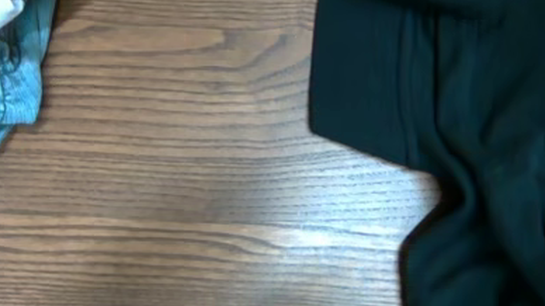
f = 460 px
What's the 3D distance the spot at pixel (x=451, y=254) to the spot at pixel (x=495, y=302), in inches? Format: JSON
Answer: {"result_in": 1.5}
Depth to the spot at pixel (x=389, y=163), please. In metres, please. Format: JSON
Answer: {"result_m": 0.281}
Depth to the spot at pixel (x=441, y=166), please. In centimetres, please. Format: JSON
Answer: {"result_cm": 28.0}
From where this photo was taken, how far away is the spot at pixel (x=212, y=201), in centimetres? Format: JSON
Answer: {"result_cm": 27.7}
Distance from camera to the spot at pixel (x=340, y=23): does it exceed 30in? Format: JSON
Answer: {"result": false}
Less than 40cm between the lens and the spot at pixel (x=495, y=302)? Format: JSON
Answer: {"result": true}
